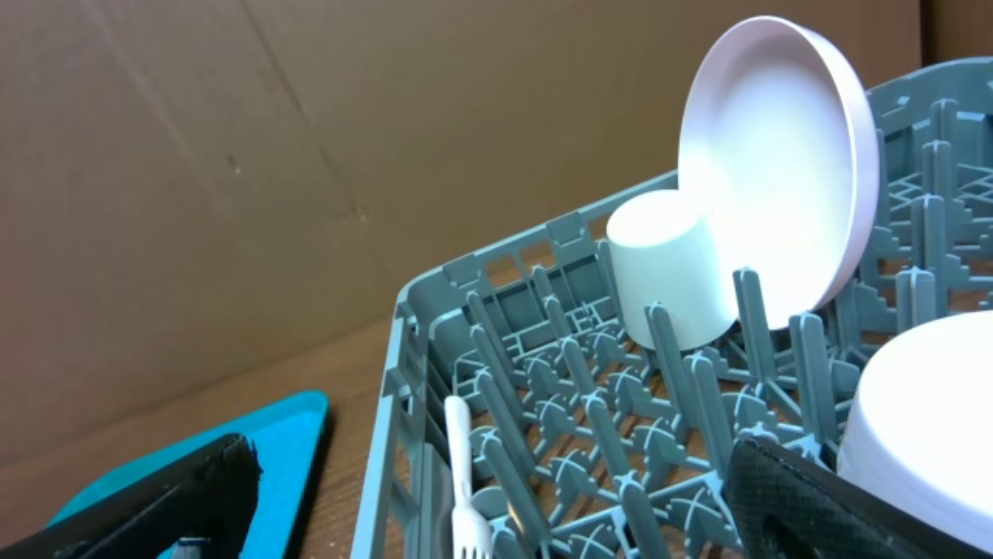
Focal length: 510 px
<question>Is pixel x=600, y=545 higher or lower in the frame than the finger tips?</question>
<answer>Lower</answer>
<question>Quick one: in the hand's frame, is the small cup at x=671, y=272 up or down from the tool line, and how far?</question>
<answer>Down: 1.9 inches</answer>
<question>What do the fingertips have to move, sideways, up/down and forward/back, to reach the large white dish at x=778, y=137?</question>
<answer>Right: 6.7 inches, then up: 0.9 inches, then forward: 9.4 inches</answer>
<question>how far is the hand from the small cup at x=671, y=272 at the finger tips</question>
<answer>9.0 inches</answer>
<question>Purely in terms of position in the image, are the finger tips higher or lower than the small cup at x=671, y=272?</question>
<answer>Lower</answer>
